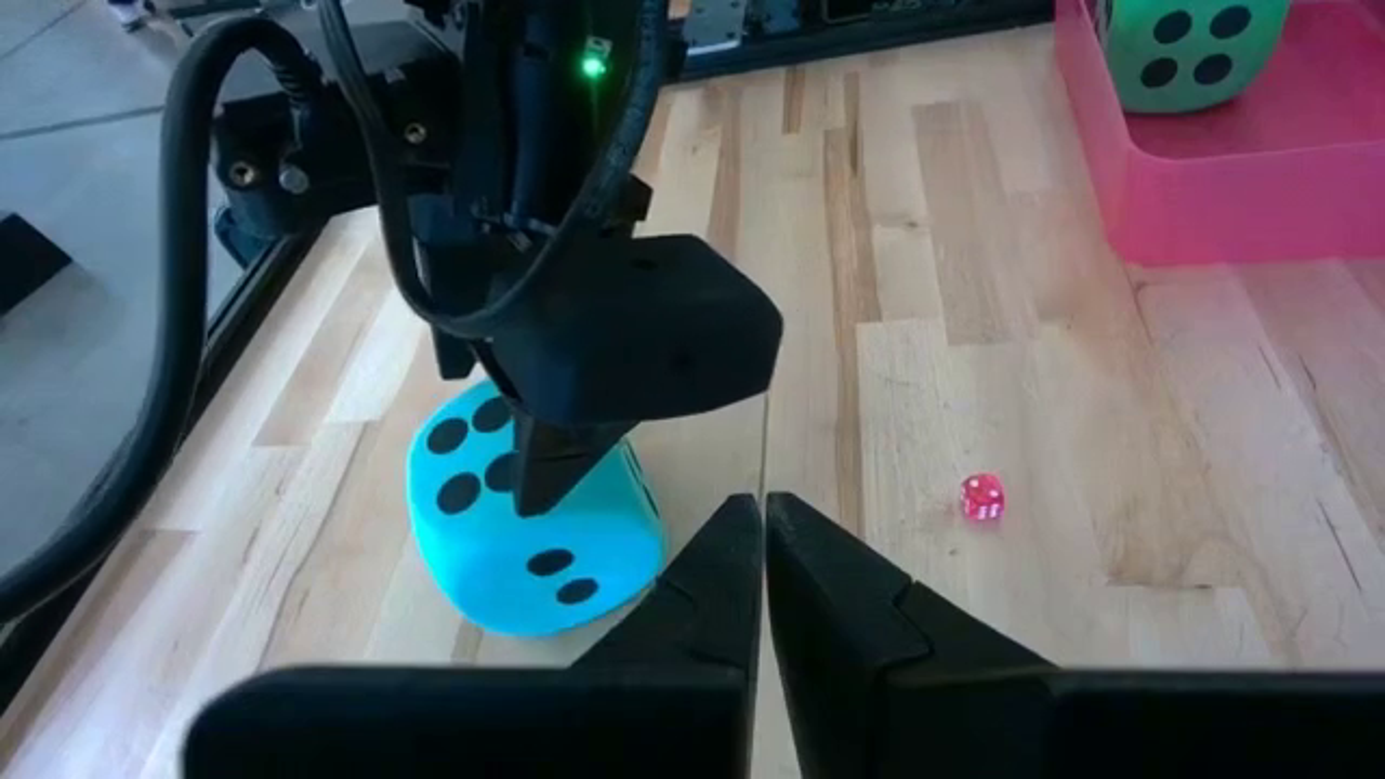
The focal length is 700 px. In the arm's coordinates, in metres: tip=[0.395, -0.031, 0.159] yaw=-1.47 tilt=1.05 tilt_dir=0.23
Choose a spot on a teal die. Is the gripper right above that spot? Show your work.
Teal die: at (531, 529)
Where the gripper would land: (839, 766)
Offset right in the picture: about -0.093 m
Offset up in the picture: about 0.065 m
Picture right, in the arm's axes = (cos(yaw), sin(yaw)) = (cos(-1.47), sin(-1.47)) = (0.101, -0.995)
Picture up, in the arm's axes = (-sin(yaw), cos(yaw)) = (0.995, 0.101)
Move = offset right * picture right + offset up * picture up = -0.093 * (0.101, -0.995) + 0.065 * (0.995, 0.101) = (0.055, 0.099) m
Target = tip + move = (0.395, -0.031) + (0.055, 0.099) = (0.450, 0.068) m
Length of the move = sqrt(0.055^2 + 0.099^2) = 0.113 m
Lined up (within 0.02 m)? 0.113 >= 0.02, so no
